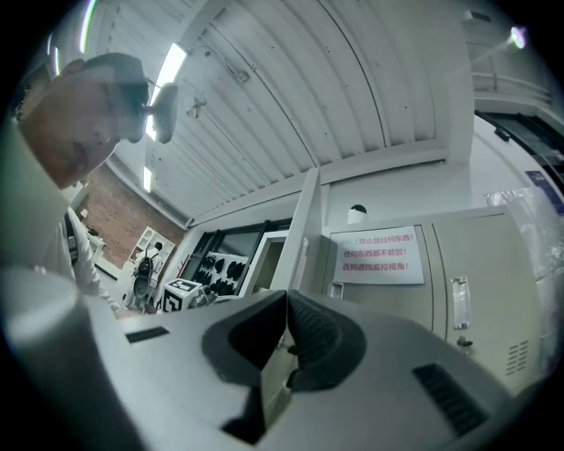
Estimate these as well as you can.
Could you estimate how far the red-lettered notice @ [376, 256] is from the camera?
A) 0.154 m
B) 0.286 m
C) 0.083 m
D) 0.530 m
B
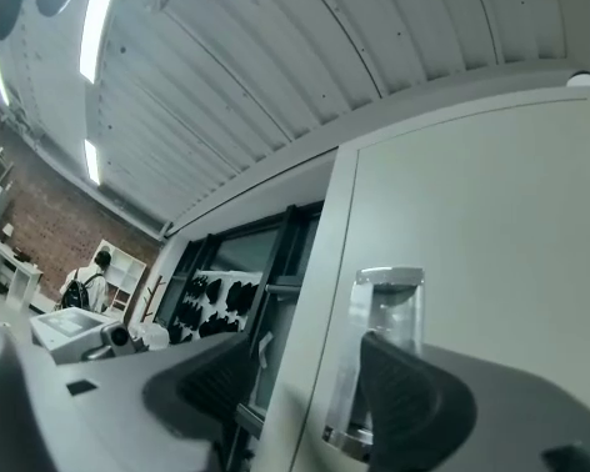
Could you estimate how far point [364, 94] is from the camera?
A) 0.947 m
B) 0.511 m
A
